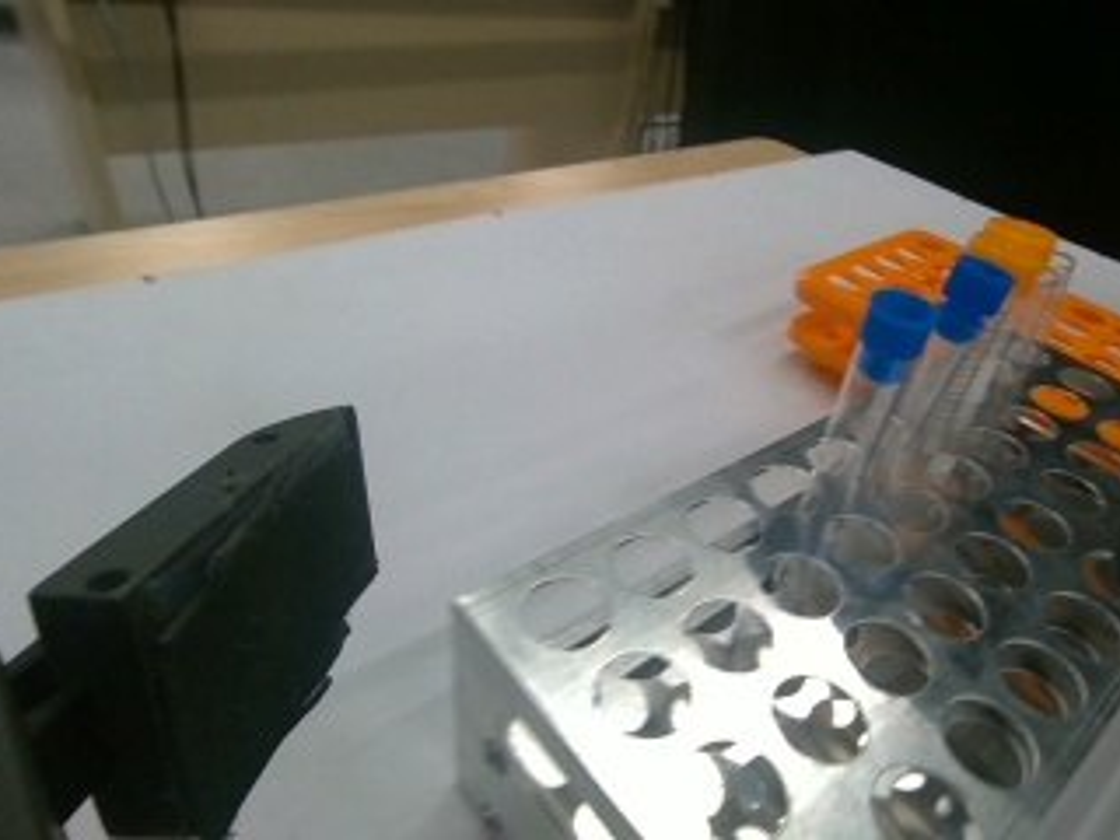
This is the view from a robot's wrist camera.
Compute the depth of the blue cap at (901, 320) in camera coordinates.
Roughly 0.175 m.
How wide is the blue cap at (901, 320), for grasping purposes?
Roughly 0.015 m.
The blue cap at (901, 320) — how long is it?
Roughly 0.022 m.
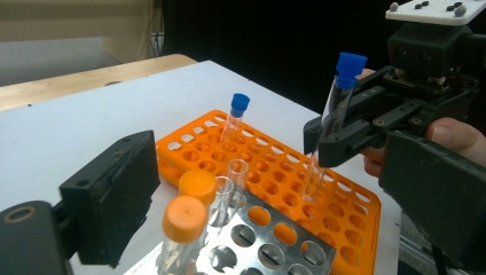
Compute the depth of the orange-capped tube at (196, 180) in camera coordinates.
Roughly 0.135 m.
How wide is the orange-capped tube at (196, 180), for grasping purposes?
Roughly 0.020 m.
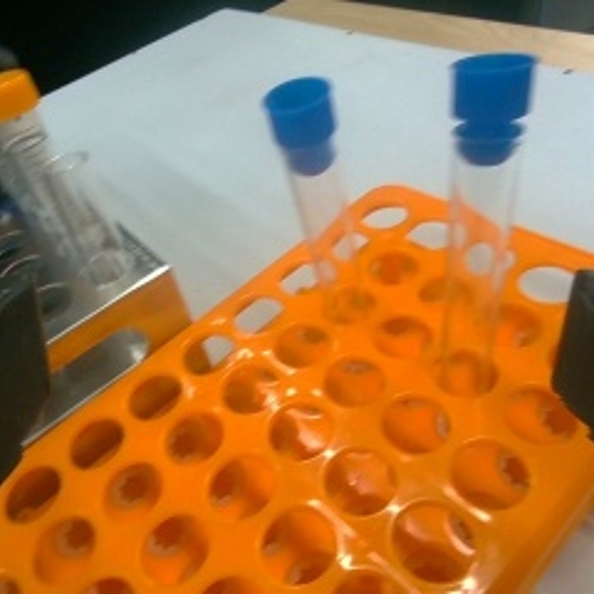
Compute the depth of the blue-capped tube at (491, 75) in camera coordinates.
Roughly 0.105 m.
